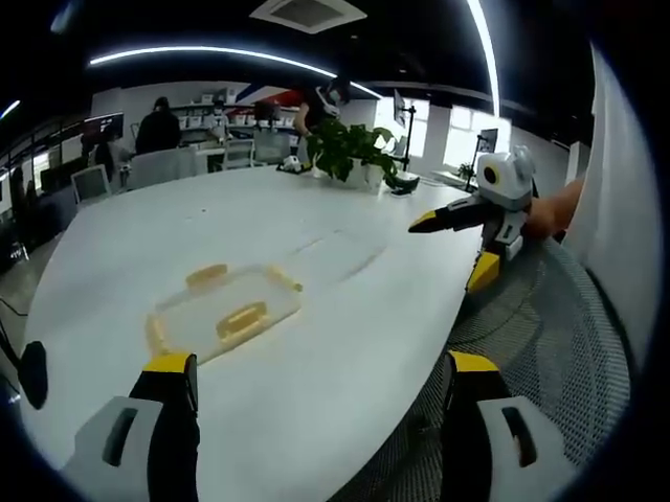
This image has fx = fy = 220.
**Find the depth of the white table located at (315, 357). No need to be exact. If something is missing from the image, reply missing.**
~206 mm

